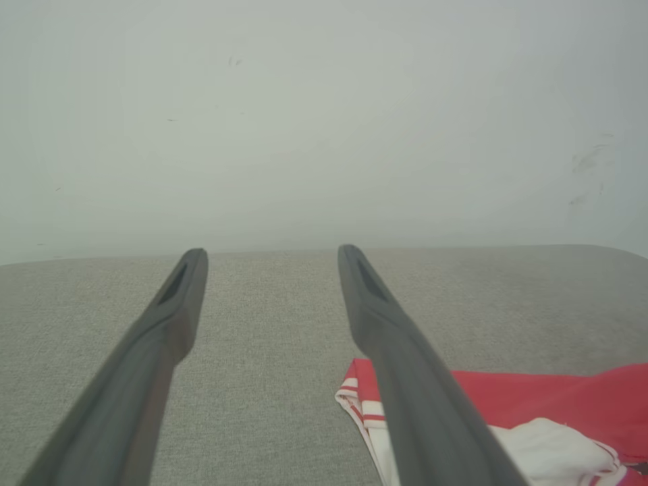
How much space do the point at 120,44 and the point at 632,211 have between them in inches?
44.47

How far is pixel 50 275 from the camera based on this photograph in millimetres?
393

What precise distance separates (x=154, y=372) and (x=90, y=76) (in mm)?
598

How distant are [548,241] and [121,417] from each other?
36.98 inches

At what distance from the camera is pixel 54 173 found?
522 mm

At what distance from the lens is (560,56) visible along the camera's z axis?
0.61 m

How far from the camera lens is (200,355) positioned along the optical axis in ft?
0.96

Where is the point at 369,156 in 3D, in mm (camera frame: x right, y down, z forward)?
(84, -164, 626)

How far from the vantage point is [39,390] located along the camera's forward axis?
0.796 feet

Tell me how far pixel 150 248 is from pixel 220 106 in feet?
1.01

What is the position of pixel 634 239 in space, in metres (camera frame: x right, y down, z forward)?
(0.777, -0.008, 0.874)

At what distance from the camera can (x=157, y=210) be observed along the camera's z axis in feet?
1.93

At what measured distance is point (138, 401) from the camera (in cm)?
5.8

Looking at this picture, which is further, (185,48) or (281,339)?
(185,48)

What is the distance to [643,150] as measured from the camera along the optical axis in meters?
0.75

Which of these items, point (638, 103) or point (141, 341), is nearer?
point (141, 341)

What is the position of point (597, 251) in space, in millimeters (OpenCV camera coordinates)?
(448, 13, 577)

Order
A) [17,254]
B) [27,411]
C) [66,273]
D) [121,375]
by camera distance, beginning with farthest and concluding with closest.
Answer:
[17,254] > [66,273] > [27,411] > [121,375]

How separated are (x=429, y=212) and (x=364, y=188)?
0.16m

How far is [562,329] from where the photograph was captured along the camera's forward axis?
0.38m

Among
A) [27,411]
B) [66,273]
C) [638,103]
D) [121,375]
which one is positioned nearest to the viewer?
[121,375]

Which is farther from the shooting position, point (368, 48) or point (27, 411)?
point (368, 48)

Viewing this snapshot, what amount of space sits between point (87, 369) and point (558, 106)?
850mm
